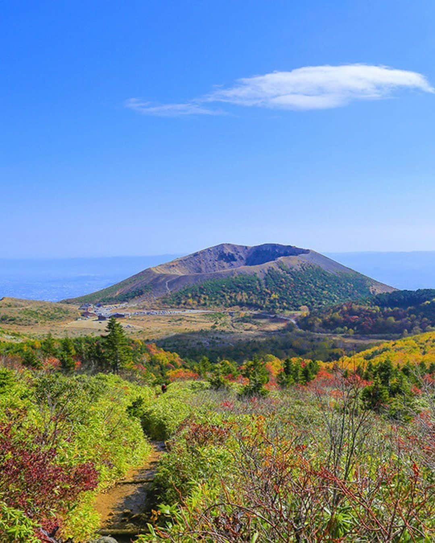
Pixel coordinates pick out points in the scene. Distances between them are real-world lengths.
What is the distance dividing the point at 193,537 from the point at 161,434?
13.2 m

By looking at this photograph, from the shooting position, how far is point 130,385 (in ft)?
78.5

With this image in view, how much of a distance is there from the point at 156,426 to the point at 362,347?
2122 inches

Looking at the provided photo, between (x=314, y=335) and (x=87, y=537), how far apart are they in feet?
237

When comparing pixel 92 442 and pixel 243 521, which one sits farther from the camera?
pixel 92 442

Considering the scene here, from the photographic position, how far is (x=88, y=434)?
357 inches

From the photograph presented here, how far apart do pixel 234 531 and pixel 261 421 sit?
692cm

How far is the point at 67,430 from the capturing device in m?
8.35

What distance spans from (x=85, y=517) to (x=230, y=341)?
208ft

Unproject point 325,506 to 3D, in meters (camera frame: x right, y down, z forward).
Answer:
(0.95, 2.06, 3.33)

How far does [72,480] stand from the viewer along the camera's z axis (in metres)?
6.02

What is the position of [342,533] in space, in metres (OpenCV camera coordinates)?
(1.08, 2.26, 3.28)

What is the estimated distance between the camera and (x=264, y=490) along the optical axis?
338 cm

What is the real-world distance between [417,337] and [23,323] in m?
65.4

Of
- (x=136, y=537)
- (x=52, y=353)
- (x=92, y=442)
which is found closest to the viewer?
(x=136, y=537)

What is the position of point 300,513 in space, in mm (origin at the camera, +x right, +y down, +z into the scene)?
(677, 1971, 3094)

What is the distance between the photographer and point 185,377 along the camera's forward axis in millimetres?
33281

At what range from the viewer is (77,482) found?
6043 mm

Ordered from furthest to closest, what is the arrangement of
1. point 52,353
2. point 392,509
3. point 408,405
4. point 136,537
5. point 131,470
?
point 52,353, point 408,405, point 131,470, point 136,537, point 392,509

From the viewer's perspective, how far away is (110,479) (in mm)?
9680

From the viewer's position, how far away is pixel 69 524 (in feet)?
20.5

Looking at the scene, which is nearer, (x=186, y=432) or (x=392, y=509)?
(x=392, y=509)

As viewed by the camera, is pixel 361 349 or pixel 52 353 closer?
pixel 52 353
